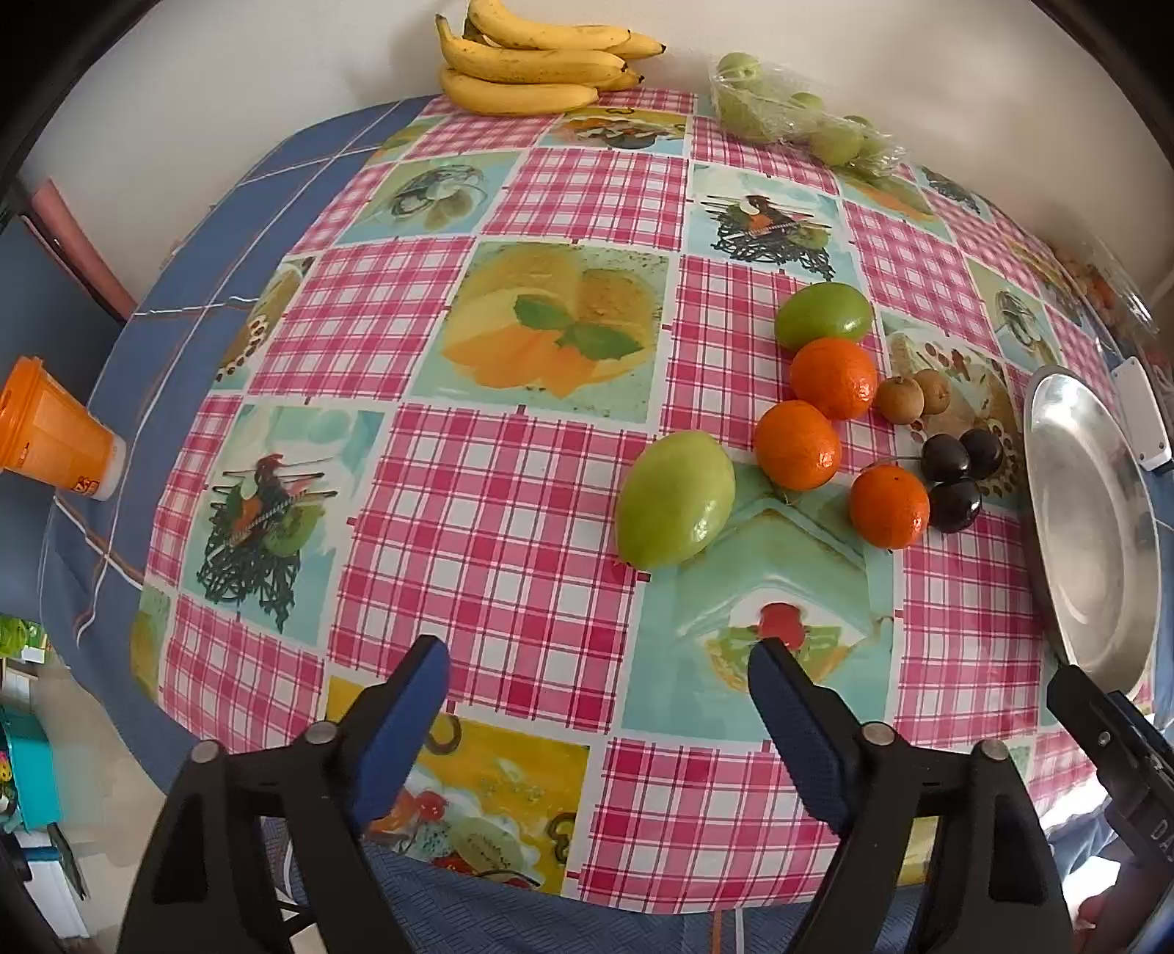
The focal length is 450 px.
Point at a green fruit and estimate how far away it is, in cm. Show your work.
Pixel: (679, 488)
Edges: (675, 433), (675, 563)
Size in pixels = 563 - 433 = 130 px
Real size: about 4.6 cm
Depth = focal length * real size / size in pixels = 450 * 4.6 / 130 = 15.9 cm
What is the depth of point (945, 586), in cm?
16.8
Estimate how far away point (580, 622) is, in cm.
16.9
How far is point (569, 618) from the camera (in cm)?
16.9
